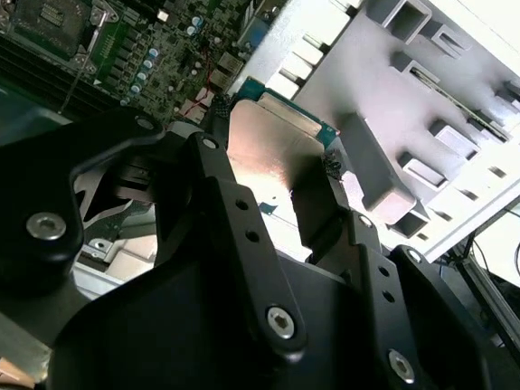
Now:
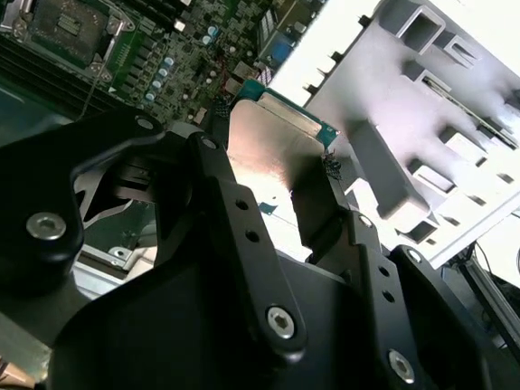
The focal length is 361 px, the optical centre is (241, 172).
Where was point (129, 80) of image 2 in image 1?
[114, 73]
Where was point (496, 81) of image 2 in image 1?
[485, 73]
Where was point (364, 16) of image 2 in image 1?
[350, 6]
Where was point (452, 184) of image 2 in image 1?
[443, 177]
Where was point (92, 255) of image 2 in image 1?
hidden
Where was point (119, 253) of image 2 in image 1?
[100, 245]
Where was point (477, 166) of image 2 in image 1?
[467, 159]
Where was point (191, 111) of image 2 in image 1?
[177, 104]
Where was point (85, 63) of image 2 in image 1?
[69, 55]
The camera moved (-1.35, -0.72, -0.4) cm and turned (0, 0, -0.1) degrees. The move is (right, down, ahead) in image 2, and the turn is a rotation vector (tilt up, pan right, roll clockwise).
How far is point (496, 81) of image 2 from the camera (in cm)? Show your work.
In image 1: (485, 73)
Lens distortion: small
Corrected for the turn = (485, 73) rotated by (0, 0, 0.1) degrees = (485, 73)
Shift in x = 485 - 496 = -11 px
Pixels from centre = 485 - 241 = 244 px
Depth = (focal length * move right - pixels from centre * move ahead) / shift = (361 * (-1.35) - 244 * (-0.4)) / (-11) = (-487.35 - (-97.6)) / (-11) = -389.75 / (-11) = 35.4 cm
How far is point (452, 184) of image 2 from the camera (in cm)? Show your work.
In image 1: (443, 177)
Lens distortion: small
Corrected for the turn = (443, 177) rotated by (0, 0, 0.1) degrees = (443, 177)
Shift in x = 443 - 452 = -9 px, too small to triangulate
Estimated depth ≈ 41.2 cm
